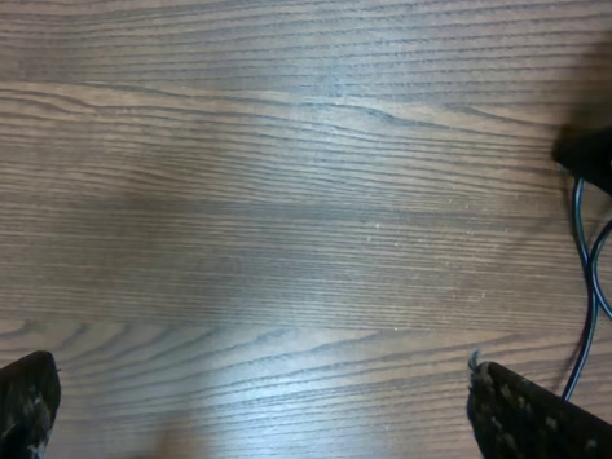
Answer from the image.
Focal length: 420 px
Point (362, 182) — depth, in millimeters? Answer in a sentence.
The camera sees point (362, 182) at a depth of 294mm.
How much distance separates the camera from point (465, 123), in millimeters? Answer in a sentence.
From the viewpoint of this photo, point (465, 123) is 295mm away.
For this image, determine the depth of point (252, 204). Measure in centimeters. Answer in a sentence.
Point (252, 204) is at a depth of 28.8cm.
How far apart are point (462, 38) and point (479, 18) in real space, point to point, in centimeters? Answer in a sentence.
The direct distance between point (462, 38) and point (479, 18) works out to 1.6cm.
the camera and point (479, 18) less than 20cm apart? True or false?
false
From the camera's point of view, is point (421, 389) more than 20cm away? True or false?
true
